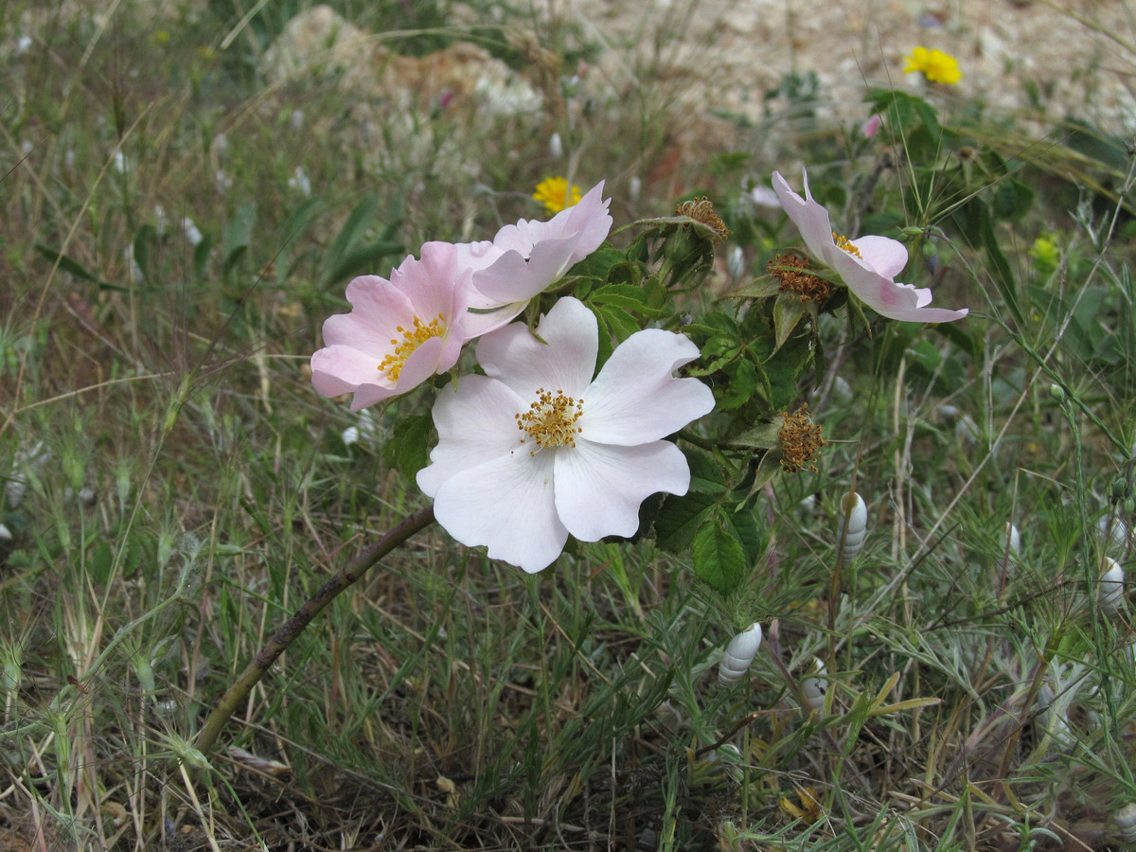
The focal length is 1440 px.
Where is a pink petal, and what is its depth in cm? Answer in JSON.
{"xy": [505, 509], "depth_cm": 22.3}
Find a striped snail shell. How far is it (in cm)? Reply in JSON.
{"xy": [851, 527], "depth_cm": 28.4}
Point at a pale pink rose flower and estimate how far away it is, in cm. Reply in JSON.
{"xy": [559, 436], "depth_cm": 22.9}
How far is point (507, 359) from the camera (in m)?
0.230
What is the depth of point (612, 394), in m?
0.227
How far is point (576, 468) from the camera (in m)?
0.226
